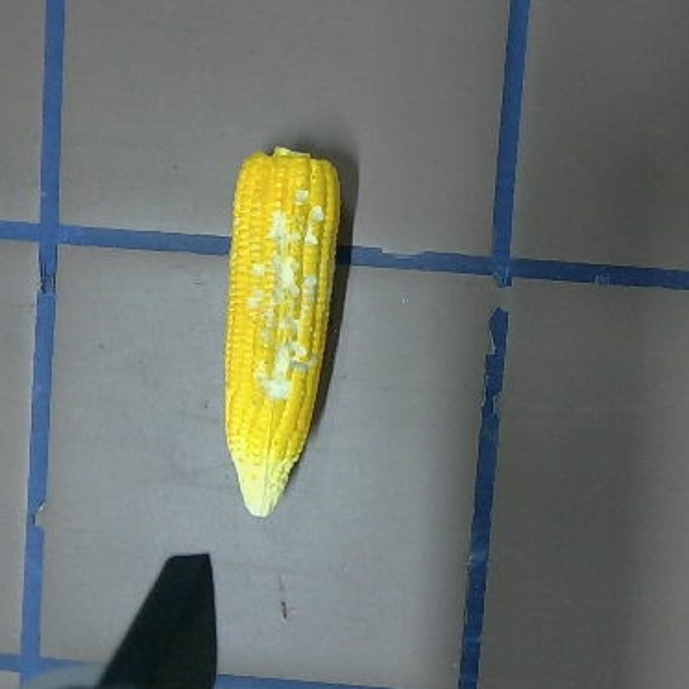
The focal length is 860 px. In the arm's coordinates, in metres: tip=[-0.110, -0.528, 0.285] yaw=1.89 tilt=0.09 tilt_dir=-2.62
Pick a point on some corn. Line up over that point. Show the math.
Corn: at (289, 191)
Going straight down, the gripper lands at: (440, 358)
Gap right in the picture ≈ -0.069 m
Gap up in the picture ≈ 0.086 m
Picture right, in the arm's axes = (cos(yaw), sin(yaw)) = (cos(1.89), sin(1.89)) = (-0.314, 0.949)
Picture up, in the arm's axes = (-sin(yaw), cos(yaw)) = (-0.949, -0.314)
Move = gap right × picture right + gap up × picture up = -0.069 × (-0.314, 0.949) + 0.086 × (-0.949, -0.314) = (-0.060, -0.092) m
Target = tip + move = (-0.110, -0.528) + (-0.060, -0.092) = (-0.170, -0.620) m
Distance to move = √((-0.060)² + (-0.092)²) = 0.110 m
Lined up to begin with (within 0.02 m)? 0.110 ≥ 0.02, so no
